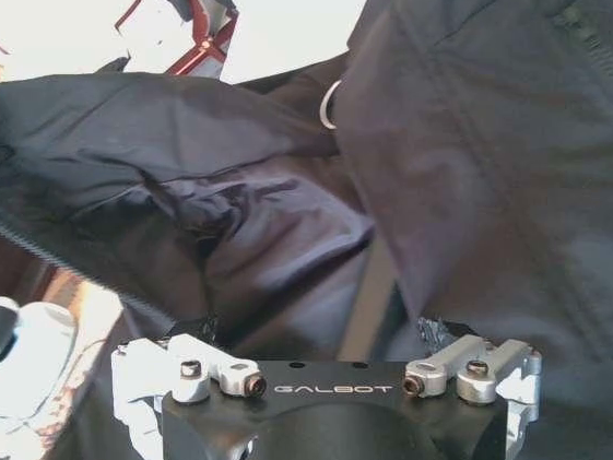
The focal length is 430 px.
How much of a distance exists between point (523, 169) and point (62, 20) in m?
4.153

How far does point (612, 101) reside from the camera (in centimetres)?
20.6

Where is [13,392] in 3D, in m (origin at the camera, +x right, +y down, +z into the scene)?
(-1.294, 0.721, 1.856)

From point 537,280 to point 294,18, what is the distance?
55.4cm

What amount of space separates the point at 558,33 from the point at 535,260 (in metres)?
0.128

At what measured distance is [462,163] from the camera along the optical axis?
0.232 m

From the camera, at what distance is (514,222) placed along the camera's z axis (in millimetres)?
209

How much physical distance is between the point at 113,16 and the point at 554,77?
3.922 metres

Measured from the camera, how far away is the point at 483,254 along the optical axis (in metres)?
0.213

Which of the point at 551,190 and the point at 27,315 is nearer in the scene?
the point at 551,190

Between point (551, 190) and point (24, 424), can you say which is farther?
point (24, 424)

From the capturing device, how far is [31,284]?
2.732m

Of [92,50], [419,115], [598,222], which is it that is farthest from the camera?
[92,50]

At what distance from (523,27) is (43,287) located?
319.0cm

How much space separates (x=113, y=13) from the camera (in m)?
3.345

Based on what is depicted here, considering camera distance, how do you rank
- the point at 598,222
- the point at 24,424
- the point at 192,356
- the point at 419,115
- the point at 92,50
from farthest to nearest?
the point at 92,50 > the point at 24,424 > the point at 419,115 > the point at 598,222 > the point at 192,356

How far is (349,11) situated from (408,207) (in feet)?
1.145

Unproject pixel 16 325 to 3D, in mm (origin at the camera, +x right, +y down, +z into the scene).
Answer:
(-1322, 435, 1916)

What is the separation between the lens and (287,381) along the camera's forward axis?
4.92 inches

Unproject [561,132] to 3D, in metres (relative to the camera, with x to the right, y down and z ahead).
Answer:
(0.127, -0.048, 0.214)

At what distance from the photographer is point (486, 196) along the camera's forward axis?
22.1 centimetres

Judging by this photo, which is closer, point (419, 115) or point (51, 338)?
point (419, 115)

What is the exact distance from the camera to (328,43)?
48.8cm
